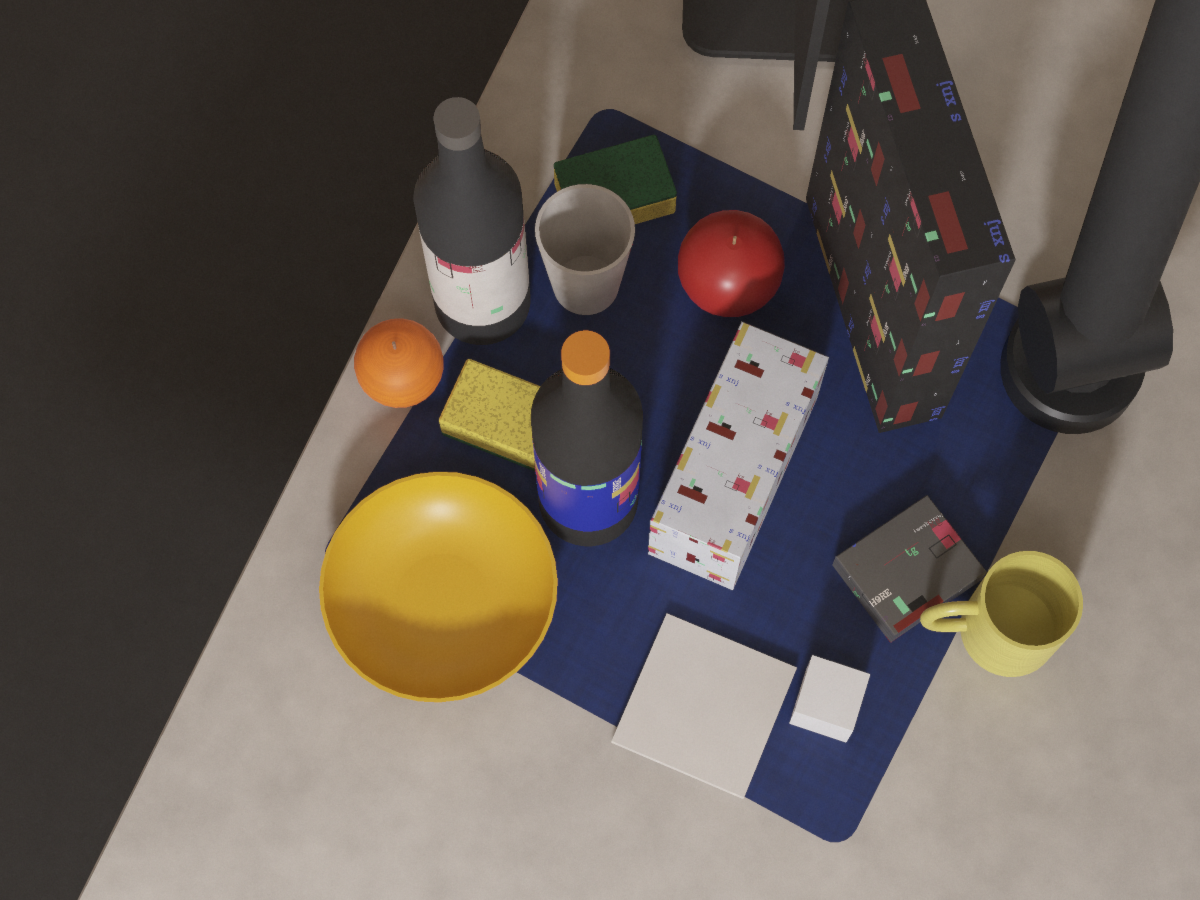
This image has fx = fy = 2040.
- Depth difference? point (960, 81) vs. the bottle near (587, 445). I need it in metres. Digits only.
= 0.32
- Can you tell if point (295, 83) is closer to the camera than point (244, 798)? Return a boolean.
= False
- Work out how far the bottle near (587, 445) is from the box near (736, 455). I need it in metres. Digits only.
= 0.16
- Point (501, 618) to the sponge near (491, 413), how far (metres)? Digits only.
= 0.16
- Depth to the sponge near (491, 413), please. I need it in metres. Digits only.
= 1.54
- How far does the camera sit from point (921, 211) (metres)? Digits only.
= 1.30
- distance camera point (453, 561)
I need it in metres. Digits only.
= 1.53
